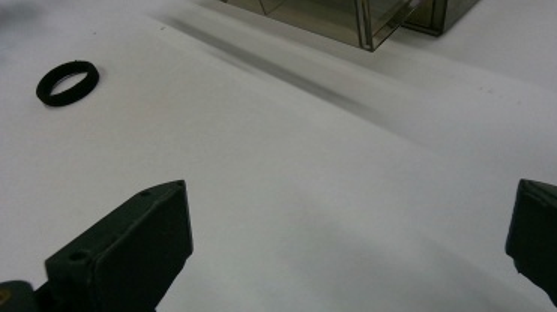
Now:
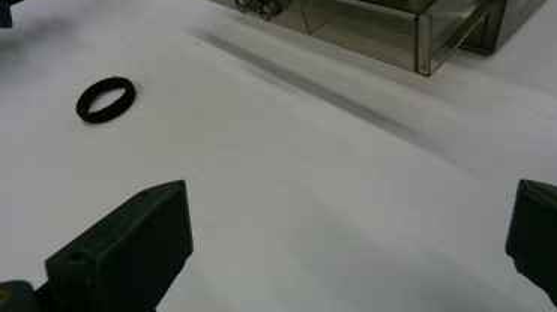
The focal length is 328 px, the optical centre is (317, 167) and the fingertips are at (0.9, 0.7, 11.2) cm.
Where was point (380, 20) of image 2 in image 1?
[330, 1]
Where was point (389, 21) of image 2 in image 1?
[338, 2]
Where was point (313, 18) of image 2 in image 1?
[268, 0]
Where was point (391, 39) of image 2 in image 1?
[341, 20]
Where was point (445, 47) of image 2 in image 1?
[388, 24]
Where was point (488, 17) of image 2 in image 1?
out of view
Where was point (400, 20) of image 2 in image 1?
out of view
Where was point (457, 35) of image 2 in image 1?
[399, 14]
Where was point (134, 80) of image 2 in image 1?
[97, 64]
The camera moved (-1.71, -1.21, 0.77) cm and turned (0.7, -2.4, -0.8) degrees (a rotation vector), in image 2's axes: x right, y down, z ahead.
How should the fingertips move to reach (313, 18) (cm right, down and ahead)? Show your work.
Match in image 1: (268, 0)
Lens distortion: small
Without the rotation = (268, 0) rotated by (-0.7, 2.4, 0.8) degrees = (284, 5)
Disparity in x = 284 - 313 = -29 px
Pixels from centre = 284 - 317 = -33 px
Depth = (focal length * move right - pixels from centre * move ahead) / disparity = (328 * (-1.71) - (-33) * 0.77) / (-29) = (-560.88 - (-25.41)) / (-29) = -535.47 / (-29) = 18.5 cm
Right of the camera = (x - centre x) * depth / focal length = (313 - 317) * 18.5 / 328 = -0.2 cm
Down from the camera = (y - centre y) * depth / focal length = (18 - 167) * 18.5 / 328 = -8.4 cm
Offset = (right, down, depth) - fingertips = (-0.2, -8.4, 18.5) - (0.9, 0.7, 11.2) = (-1.1, -9.1, 7.3) cm
Would the fingertips close on that exact spot? no
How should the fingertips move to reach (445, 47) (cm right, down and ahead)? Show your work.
Match in image 1: (388, 24)
Lens distortion: small
Without the rotation = (388, 24) rotated by (-0.7, 2.4, 0.8) degrees = (404, 28)
Disparity in x = 404 - 445 = -41 px
Pixels from centre = 404 - 317 = 87 px
Depth = (focal length * move right - pixels from centre * move ahead) / disparity = (328 * (-1.71) - 87 * 0.77) / (-41) = (-560.88 - 66.99) / (-41) = -627.87 / (-41) = 15.3 cm
Right of the camera = (x - centre x) * depth / focal length = (445 - 317) * 15.3 / 328 = 6.0 cm
Down from the camera = (y - centre y) * depth / focal length = (47 - 167) * 15.3 / 328 = -5.6 cm
Offset = (right, down, depth) - fingertips = (6.0, -5.6, 15.3) - (0.9, 0.7, 11.2) = (5.1, -6.3, 4.1) cm
Would the fingertips close on that exact spot? no
